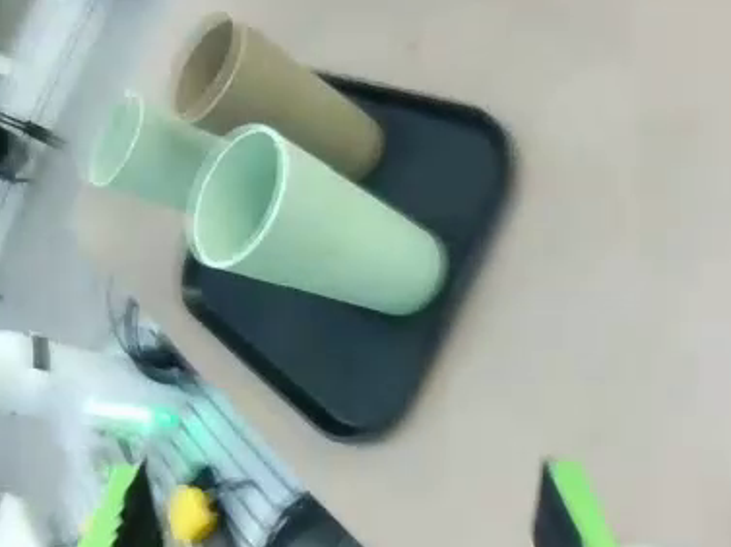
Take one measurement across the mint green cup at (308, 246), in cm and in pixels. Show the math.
Physical size ≈ 7.3 cm
Edge pixels: (283, 286), (350, 183)
Apparent size = √((350 − 283)² + (286 − 183)²) = 123 px
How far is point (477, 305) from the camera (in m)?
0.460
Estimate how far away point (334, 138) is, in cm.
53.2
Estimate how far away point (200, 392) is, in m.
0.918
